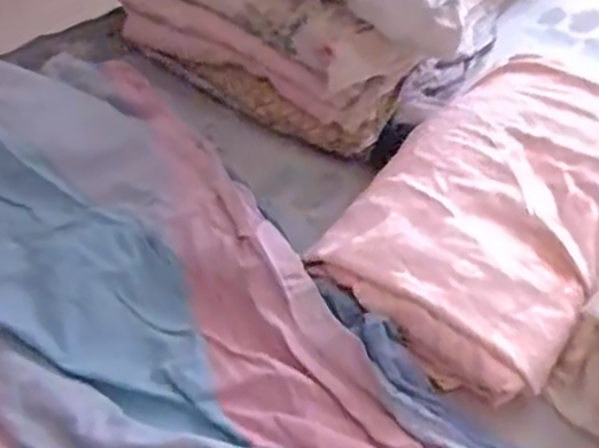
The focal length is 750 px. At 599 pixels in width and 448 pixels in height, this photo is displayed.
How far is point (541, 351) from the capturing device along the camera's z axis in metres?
0.804

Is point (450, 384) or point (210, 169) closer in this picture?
point (450, 384)

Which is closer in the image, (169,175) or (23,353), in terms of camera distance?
(23,353)

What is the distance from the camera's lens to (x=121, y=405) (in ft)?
2.399

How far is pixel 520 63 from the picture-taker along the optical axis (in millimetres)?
1087

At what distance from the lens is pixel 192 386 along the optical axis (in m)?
0.751

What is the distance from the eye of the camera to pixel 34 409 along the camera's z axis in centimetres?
70.1

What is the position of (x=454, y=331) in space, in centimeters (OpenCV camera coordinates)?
(15.9, 11.2, 78.0)

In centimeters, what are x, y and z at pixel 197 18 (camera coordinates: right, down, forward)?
(-14.4, -28.9, 106.6)

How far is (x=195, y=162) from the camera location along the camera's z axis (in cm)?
89.9

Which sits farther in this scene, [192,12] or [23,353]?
[192,12]

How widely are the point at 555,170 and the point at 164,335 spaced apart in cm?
51.5

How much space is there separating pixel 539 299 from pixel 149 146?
1.599 ft

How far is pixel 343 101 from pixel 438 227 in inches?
8.51

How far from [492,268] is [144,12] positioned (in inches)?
24.75

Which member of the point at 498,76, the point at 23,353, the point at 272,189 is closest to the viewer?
the point at 23,353

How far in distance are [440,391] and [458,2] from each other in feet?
1.509

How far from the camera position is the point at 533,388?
78.4 centimetres

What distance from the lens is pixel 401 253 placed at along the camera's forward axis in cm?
84.4

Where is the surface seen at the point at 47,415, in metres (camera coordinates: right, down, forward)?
(-0.243, 0.185, 0.699)

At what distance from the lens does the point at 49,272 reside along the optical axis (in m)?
0.809

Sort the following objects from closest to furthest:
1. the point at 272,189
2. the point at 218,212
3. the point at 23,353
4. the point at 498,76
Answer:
the point at 23,353 < the point at 218,212 < the point at 272,189 < the point at 498,76

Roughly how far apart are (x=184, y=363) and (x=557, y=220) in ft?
1.513
